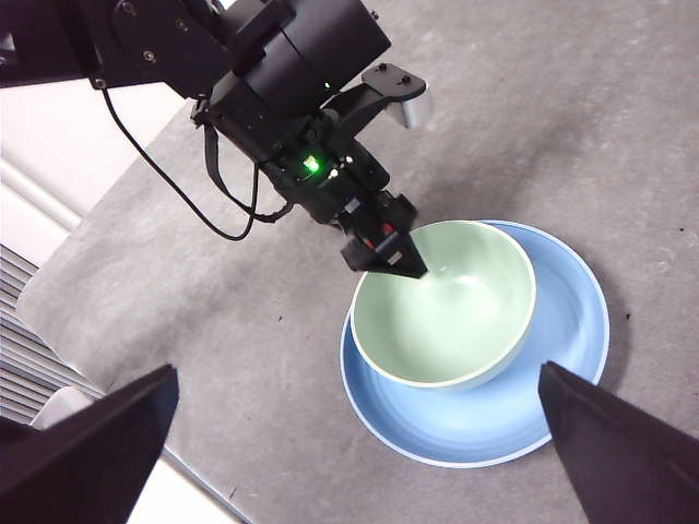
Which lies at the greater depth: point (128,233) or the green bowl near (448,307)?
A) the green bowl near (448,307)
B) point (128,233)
B

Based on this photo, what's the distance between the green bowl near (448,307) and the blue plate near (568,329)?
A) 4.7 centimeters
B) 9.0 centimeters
B

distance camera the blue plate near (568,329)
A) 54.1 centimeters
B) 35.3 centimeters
B

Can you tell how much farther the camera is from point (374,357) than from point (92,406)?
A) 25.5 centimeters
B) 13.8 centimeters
A

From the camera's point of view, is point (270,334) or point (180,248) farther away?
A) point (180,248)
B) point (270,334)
A

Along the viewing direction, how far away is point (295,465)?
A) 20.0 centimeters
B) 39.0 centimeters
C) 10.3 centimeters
B

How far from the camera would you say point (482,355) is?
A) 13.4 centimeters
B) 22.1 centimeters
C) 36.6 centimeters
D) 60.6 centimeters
C

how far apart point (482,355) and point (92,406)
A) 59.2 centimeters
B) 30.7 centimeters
B

